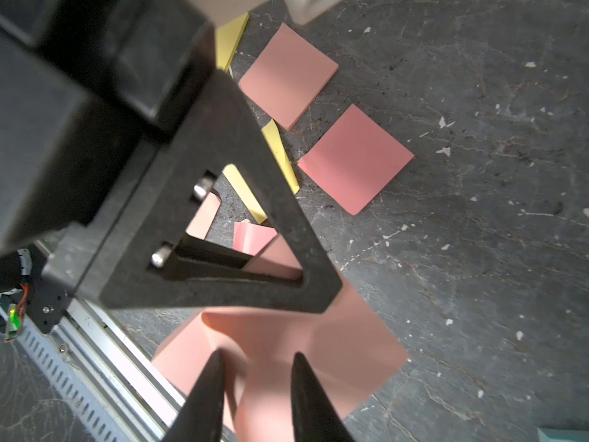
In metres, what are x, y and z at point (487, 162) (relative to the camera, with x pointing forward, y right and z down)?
(0.244, 0.167, -0.048)

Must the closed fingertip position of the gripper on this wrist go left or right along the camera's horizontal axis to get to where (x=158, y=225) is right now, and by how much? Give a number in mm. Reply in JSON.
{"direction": "left", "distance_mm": 23}

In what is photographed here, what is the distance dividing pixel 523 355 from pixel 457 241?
0.10 m

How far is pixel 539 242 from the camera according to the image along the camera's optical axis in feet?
0.78

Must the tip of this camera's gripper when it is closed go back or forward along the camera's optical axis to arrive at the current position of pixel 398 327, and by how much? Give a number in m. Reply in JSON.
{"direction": "forward", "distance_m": 0.155}

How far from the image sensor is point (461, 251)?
24.5 cm

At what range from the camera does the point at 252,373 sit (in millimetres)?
97

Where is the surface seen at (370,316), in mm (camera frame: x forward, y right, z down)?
(113, 32, 39)

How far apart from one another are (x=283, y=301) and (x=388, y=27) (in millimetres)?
277

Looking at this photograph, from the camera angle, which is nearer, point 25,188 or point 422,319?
point 25,188

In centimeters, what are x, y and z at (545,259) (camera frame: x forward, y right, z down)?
(23.8, 20.6, 3.0)

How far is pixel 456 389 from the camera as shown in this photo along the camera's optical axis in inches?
9.57

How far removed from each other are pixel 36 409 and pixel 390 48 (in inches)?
23.53

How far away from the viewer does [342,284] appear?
0.328 ft

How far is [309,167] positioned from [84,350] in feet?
1.17

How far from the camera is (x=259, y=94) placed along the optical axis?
0.27 metres

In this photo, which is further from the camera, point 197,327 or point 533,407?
point 533,407

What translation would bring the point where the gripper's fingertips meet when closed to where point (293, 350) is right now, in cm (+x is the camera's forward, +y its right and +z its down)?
(0.9, 1.2, -0.1)

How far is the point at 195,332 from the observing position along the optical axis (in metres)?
0.09

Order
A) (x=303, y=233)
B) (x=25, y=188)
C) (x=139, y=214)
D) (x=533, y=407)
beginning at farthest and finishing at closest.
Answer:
(x=533, y=407) → (x=303, y=233) → (x=139, y=214) → (x=25, y=188)

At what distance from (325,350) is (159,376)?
27.0cm

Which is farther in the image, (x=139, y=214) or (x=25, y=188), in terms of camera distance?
(x=139, y=214)

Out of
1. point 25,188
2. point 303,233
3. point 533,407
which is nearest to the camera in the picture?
point 25,188

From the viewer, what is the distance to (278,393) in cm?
10.2

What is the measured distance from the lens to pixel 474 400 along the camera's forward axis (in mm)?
241

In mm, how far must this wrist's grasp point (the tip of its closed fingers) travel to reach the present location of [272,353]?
7

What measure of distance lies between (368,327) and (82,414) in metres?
0.40
